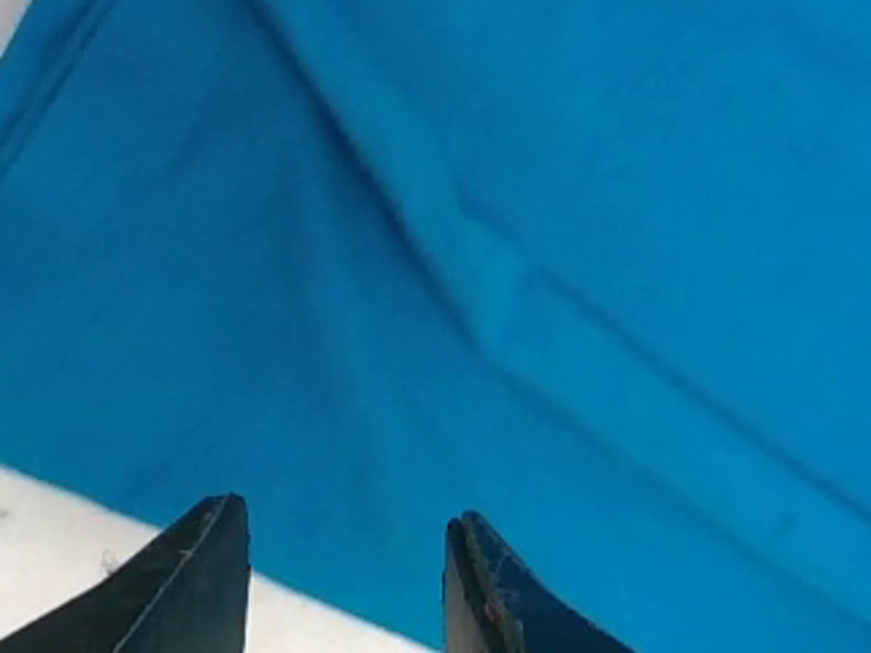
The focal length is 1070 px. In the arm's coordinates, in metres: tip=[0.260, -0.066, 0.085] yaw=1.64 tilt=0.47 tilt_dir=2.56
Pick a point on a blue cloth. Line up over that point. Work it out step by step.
Blue cloth: at (680, 163)
Spot straight below the gripper: (249, 317)
Gap right in the picture ≈ 0.093 m
Gap up in the picture ≈ 0.024 m
Picture right, in the arm's axes = (cos(yaw), sin(yaw)) = (cos(1.64), sin(1.64)) = (-0.069, 0.998)
Picture up, in the arm's axes = (-sin(yaw), cos(yaw)) = (-0.998, -0.069)
Move = gap right × picture right + gap up × picture up = 0.093 × (-0.069, 0.998) + 0.024 × (-0.998, -0.069) = (-0.030, 0.091) m
Goal = tip + move = (0.260, -0.066) + (-0.030, 0.091) = (0.230, 0.025) m
Length of the move = √((-0.030)² + 0.091²) = 0.096 m
Already lined up (within 0.02 m)? 0.096 ≥ 0.02, so no
